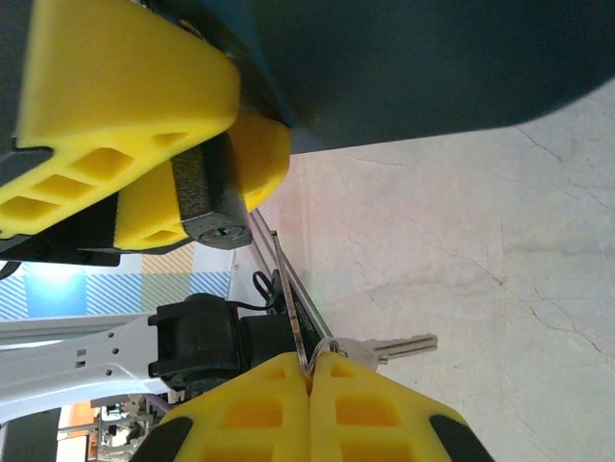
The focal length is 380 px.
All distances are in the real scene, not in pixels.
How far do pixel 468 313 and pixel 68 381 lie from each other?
0.324 meters

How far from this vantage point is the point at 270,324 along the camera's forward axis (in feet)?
1.290

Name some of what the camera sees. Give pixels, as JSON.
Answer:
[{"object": "key", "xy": [288, 289]}]

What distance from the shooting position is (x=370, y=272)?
309mm

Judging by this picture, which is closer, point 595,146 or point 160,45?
point 160,45

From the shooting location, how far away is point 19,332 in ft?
2.051

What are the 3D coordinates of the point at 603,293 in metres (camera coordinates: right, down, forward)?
(0.125, 0.025, 0.155)

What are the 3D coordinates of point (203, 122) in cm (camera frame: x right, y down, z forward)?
(-2.1, -2.3, 7.8)

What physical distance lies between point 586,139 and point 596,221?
36 millimetres

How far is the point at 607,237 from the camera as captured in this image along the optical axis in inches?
6.07

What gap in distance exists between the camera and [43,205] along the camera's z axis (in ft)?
0.280

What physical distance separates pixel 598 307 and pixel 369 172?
18.9 centimetres

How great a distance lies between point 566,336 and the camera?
0.551 ft

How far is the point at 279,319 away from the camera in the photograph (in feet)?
1.328

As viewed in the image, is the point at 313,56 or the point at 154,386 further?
the point at 154,386

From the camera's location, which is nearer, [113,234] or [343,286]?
[113,234]

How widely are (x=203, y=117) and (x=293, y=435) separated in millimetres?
62

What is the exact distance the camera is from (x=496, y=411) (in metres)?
0.199
